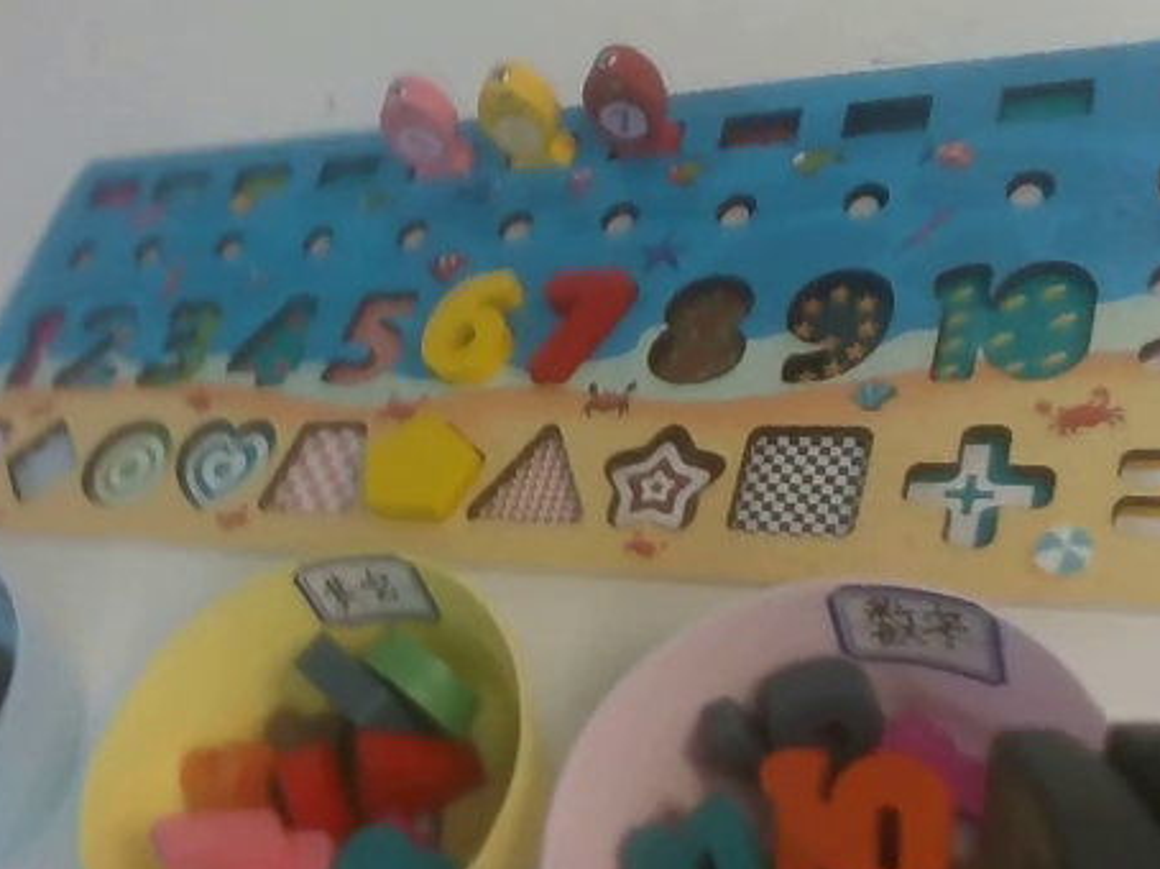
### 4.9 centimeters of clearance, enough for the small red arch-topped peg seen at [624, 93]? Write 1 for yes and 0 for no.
1

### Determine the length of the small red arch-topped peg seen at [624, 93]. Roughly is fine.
About 4 centimeters

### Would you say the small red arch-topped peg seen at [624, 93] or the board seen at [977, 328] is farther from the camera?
The small red arch-topped peg

